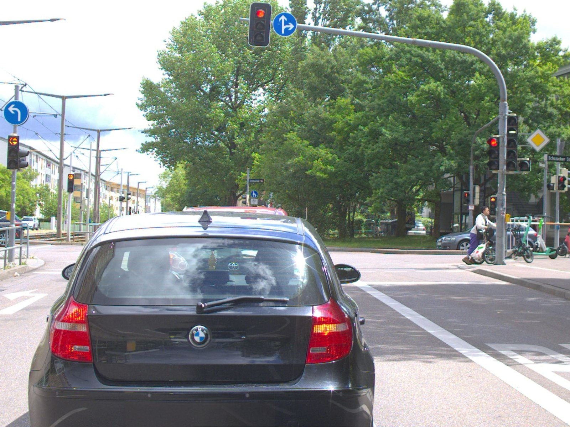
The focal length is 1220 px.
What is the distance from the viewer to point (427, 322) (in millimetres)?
15743

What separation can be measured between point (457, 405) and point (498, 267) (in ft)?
67.1

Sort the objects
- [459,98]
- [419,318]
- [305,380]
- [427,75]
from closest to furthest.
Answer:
1. [305,380]
2. [419,318]
3. [459,98]
4. [427,75]

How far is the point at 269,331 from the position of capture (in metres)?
5.48

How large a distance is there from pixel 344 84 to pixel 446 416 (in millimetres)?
62954

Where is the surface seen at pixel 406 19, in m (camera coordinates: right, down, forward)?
(6.93, -11.07, 69.90)

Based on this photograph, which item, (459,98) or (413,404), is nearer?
(413,404)

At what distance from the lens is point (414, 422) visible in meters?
8.40

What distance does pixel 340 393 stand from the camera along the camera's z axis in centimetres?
556

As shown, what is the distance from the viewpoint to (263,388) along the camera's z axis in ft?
18.0

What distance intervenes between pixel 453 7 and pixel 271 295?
226ft

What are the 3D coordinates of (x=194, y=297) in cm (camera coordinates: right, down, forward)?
(-45, 41, 604)

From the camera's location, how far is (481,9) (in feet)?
193

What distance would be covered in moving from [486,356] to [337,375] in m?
6.69

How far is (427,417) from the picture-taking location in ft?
28.3

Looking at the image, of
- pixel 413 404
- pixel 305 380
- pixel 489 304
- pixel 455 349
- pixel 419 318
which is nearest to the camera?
pixel 305 380

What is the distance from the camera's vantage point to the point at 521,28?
201 feet

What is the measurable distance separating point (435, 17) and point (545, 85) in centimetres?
638

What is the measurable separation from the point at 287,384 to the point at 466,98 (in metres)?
54.1

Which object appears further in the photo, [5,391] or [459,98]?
[459,98]

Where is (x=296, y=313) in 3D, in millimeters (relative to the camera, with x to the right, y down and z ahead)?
(51, 451, 5544)

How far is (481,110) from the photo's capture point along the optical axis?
2557 inches

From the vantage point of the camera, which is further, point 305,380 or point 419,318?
point 419,318
